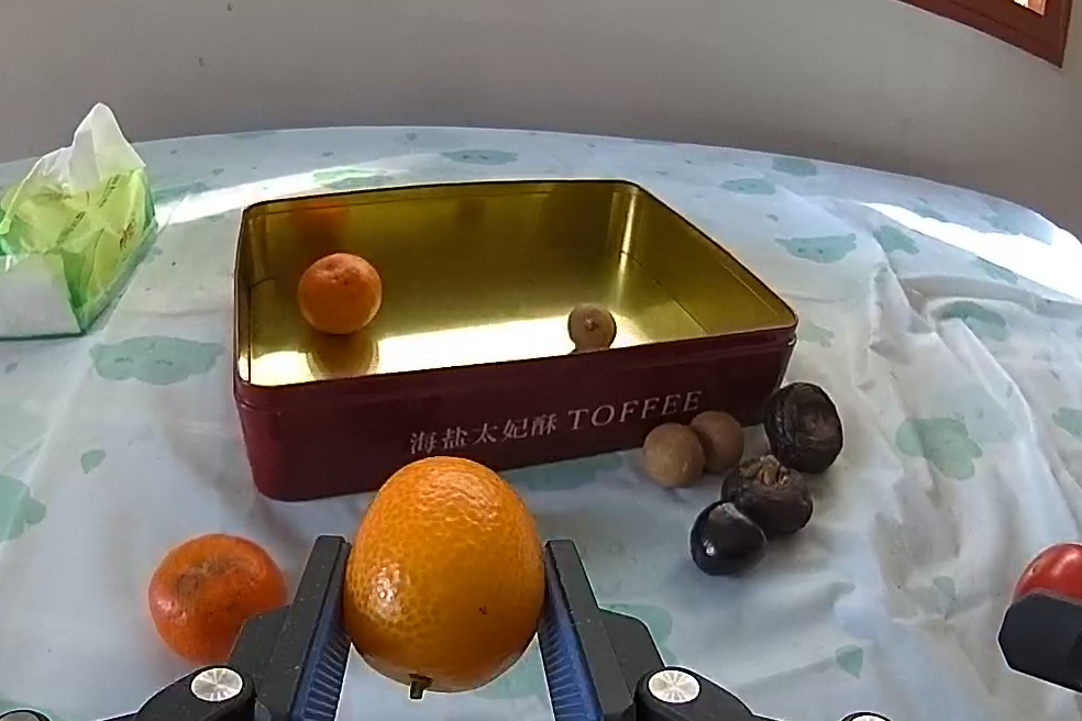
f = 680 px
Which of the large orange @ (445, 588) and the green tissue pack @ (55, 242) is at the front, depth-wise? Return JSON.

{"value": "large orange"}

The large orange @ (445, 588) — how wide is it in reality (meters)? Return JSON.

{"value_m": 0.032}

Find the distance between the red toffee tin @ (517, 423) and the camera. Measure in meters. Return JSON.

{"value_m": 0.251}

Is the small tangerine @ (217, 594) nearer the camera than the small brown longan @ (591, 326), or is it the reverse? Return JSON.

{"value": "small tangerine"}

